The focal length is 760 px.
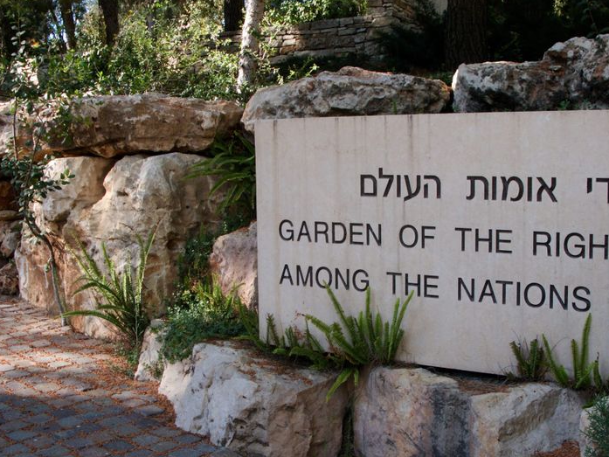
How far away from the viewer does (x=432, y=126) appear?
4231 millimetres

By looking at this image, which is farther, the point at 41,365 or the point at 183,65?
the point at 183,65

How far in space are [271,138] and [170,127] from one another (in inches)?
70.4

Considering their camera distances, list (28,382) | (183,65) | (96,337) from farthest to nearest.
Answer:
(183,65) > (96,337) > (28,382)

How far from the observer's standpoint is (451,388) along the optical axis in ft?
13.4

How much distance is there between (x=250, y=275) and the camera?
18.0 ft

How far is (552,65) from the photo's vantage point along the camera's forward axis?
5068 millimetres

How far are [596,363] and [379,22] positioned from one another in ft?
32.6

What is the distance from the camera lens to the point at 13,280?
7833 mm

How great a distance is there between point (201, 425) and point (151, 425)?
316 mm

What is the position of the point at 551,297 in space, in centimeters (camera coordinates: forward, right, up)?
(394, 130, -36)

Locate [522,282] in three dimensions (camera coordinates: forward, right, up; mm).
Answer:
(4014, 1162, -289)

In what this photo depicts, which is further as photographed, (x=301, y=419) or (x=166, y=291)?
(x=166, y=291)

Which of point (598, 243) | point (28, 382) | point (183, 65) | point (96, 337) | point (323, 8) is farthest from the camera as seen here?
point (323, 8)

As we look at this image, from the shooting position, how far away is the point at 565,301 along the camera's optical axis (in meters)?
3.90

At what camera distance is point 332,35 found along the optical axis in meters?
13.0

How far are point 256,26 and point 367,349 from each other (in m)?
5.62

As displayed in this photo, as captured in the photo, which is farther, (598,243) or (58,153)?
(58,153)

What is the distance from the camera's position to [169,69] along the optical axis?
364 inches

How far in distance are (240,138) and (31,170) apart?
1922mm

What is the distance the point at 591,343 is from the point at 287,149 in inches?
83.7

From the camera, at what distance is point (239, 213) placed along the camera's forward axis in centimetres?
631

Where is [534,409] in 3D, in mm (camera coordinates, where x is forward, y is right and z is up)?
(3831, 1170, -921)
